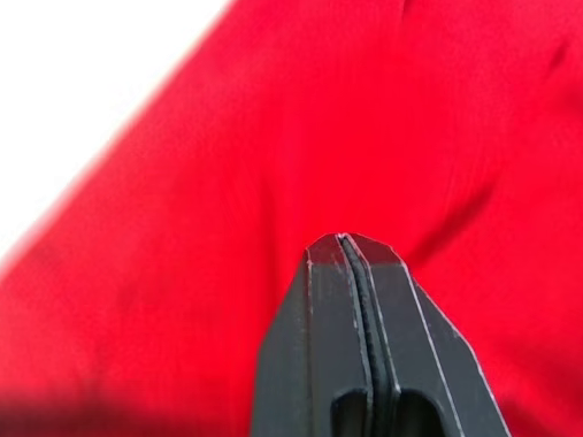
Q1. Which is farther from the spot the photo was taken from, the point at (209, 27) or the point at (298, 344)?
A1. point at (209, 27)

Q2. which one closer to camera, the point at (357, 382) or the point at (166, 32)?
A2. point at (357, 382)

Q3. the depth at the point at (399, 337)? Give it in millimetres.
A3. 63

Q4. Is it more than 200 millimetres from the camera to the point at (104, 69)?
A4. no

Q5. What distance is there between the point at (166, 32) and the point at (357, 382)? Give it in millimetres.
A5. 128

Q6. Please estimate how far the point at (112, 63) lies from the point at (104, 69). Give it in millimetres.
A6. 3

Q7. What is the direct line distance between the point at (209, 27) and the point at (399, 337)? Give it in millimetres.
A7. 117

